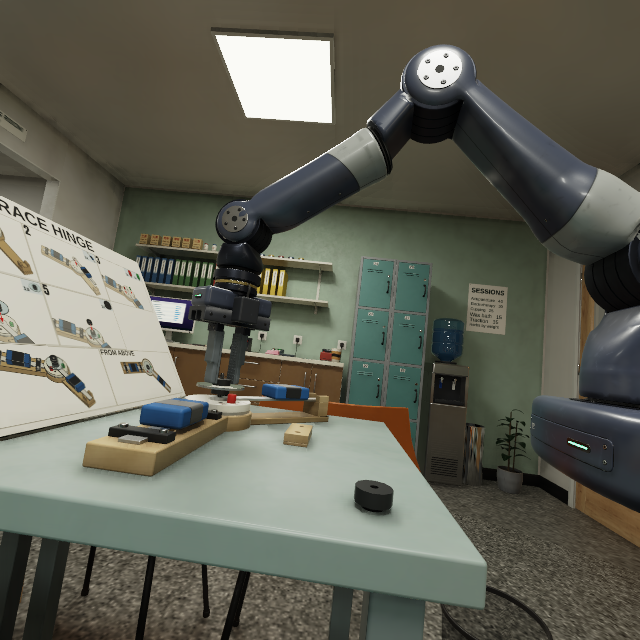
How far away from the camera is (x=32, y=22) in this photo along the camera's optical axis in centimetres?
180.6

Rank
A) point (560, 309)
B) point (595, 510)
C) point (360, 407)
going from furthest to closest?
point (560, 309), point (595, 510), point (360, 407)

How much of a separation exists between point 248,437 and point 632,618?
6.463 ft

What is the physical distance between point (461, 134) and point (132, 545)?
0.590 meters

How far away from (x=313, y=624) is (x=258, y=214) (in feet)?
4.464

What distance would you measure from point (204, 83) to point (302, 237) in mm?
1576

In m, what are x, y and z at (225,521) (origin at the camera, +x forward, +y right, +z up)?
(0.217, -0.060, -0.128)

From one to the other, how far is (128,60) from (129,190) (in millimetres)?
1866

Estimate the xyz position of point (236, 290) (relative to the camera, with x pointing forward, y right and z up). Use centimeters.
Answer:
(48.2, -11.8, 4.2)

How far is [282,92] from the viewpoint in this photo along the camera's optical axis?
6.718ft

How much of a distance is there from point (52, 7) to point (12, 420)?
240.1cm

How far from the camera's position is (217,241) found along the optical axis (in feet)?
11.426

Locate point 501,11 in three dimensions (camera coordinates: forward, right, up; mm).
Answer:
(1480, 787, 1338)

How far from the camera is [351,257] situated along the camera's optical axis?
3.383 meters

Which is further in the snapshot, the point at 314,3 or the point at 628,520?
the point at 628,520

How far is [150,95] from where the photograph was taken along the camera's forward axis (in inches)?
88.31

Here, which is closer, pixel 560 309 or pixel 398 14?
pixel 398 14

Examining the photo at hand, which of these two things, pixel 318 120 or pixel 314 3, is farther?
pixel 318 120

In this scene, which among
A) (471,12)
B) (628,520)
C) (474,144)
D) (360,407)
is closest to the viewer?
(474,144)

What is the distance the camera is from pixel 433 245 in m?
3.352

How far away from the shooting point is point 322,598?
1.287m

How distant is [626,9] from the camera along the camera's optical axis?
141.5 centimetres

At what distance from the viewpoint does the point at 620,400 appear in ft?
1.211
